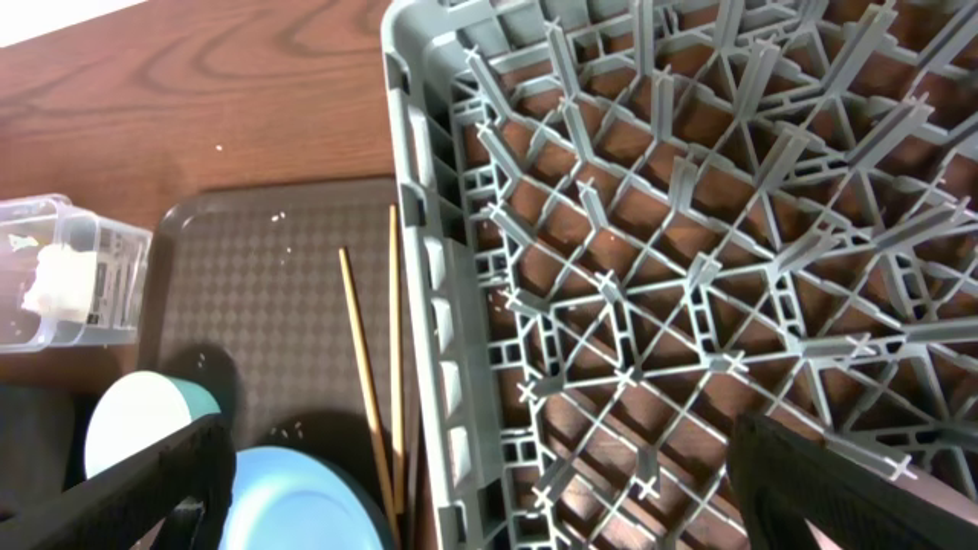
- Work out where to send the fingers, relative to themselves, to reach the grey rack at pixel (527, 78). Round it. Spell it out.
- Right one inch, then up two inches, then forward fourteen inches
